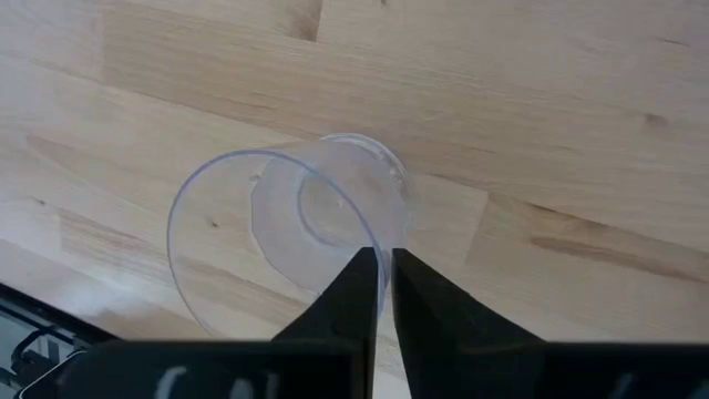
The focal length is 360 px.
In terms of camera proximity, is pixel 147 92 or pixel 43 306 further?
pixel 43 306

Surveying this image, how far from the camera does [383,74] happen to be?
6.34 inches

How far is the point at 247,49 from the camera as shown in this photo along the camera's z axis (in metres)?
0.178

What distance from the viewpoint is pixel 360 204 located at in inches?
7.09

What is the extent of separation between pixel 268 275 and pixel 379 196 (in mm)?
85

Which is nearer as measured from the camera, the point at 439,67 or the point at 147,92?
the point at 439,67

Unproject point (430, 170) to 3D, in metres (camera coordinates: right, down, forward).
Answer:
(0.036, -0.013, 0.166)

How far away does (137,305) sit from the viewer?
0.835 feet

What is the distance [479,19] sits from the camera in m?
0.144

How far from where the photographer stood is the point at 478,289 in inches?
6.86

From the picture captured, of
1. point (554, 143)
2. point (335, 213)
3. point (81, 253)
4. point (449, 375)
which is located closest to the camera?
point (449, 375)

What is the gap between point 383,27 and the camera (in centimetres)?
15.6

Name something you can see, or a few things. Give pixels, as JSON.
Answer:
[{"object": "clear cup", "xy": [278, 223]}]

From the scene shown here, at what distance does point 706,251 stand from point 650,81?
0.071 meters

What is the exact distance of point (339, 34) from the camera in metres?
0.162

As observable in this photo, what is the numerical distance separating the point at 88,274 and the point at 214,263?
0.386ft

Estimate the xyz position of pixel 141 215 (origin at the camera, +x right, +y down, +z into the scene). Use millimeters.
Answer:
(-136, 11, 229)

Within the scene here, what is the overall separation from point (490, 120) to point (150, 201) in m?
0.201
